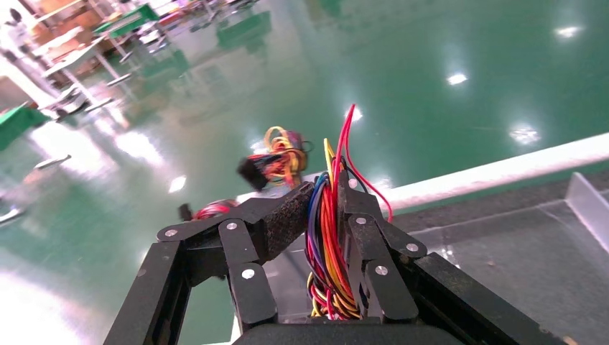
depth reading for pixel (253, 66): 12 feet
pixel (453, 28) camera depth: 8 feet
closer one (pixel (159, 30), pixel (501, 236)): pixel (501, 236)
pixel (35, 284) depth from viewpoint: 7 feet
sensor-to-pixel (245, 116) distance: 9 feet
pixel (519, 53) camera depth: 7 feet
